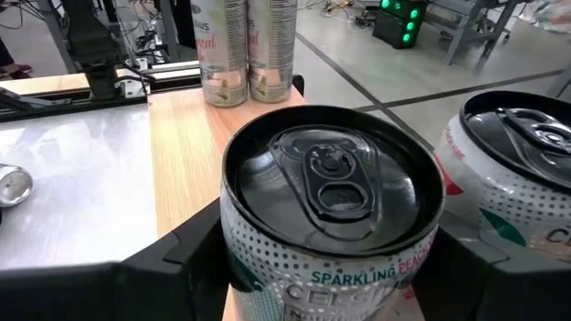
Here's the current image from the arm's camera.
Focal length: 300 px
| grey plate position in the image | Not in the image |
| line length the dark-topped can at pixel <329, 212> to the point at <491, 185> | 5 centimeters |
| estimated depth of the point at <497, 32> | 292 centimeters |
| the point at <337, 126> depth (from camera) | 9 centimeters |
